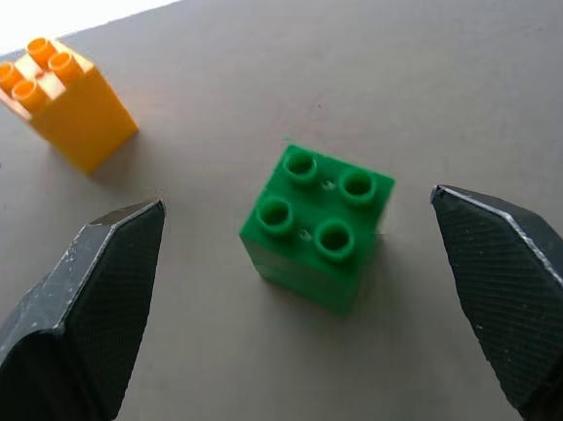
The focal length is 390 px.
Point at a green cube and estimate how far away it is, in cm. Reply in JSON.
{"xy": [310, 225], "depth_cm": 9.4}
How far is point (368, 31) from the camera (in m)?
0.174
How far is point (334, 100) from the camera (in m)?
0.155
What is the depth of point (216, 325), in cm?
11.4
